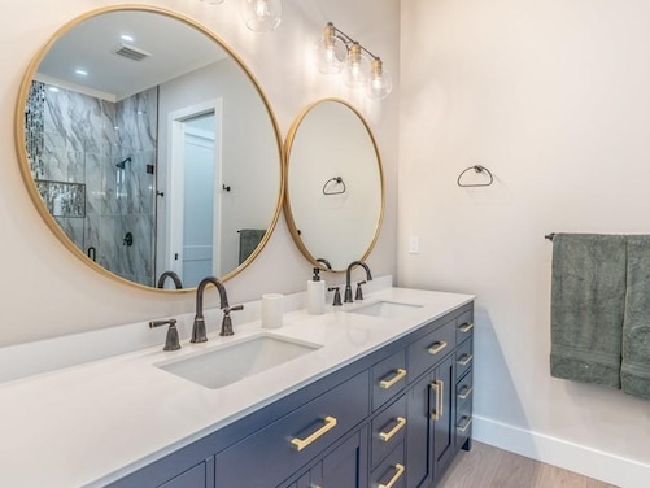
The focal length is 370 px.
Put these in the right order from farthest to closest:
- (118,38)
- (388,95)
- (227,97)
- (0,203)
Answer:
(388,95) > (227,97) > (118,38) > (0,203)

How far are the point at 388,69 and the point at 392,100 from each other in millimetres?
190

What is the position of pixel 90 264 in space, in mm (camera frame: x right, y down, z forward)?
(-631, 53, 1041)

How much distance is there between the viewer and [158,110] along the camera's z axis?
1.22 meters

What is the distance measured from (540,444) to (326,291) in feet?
4.68

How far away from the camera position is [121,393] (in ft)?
2.76

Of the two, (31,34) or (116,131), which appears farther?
(116,131)

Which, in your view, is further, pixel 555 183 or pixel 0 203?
pixel 555 183

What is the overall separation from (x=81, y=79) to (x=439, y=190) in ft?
6.15

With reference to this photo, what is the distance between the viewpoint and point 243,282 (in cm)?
146

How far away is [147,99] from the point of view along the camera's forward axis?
3.92 ft

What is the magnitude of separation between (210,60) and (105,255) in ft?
2.49

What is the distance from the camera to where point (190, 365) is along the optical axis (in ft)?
3.67

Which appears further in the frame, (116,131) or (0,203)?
(116,131)

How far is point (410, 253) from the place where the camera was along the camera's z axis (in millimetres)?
2438

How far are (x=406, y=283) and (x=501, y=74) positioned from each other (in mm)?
1366

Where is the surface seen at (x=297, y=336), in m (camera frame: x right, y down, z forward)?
(-0.09, 0.31, 1.27)

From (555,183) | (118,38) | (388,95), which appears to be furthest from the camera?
(388,95)

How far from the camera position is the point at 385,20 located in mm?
2307

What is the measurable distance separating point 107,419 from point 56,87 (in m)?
0.83

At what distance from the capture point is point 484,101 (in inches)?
83.4

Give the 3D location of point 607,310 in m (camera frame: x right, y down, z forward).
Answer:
(1.33, 0.31, 1.71)

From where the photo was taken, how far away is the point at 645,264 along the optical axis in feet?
5.27
